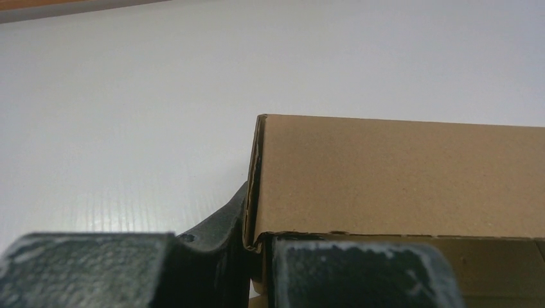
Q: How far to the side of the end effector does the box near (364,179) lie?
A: Right 3.7 cm.
